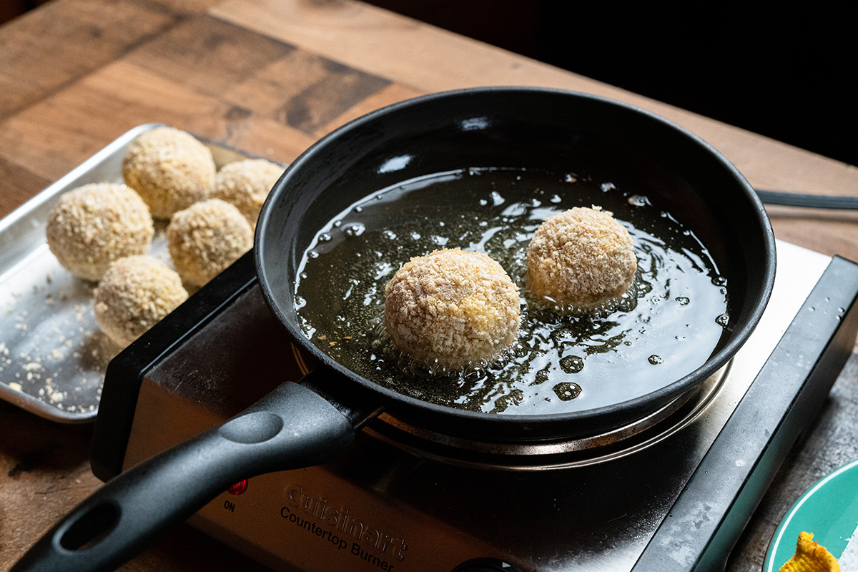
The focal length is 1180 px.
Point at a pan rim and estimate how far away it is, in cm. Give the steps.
Location: (524, 420)
Opposite edges: (254, 253), (768, 292)
Size in pixels = sqrt((768 - 254)^2 + (292 - 253)^2) = 515 px
Real size ≈ 25.0 cm
Distance = focal length * real size / size in pixels = 1180 * 25.0 / 515 = 57.3 cm
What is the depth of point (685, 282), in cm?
67.6
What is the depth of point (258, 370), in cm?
66.2
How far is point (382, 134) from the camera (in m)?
0.721
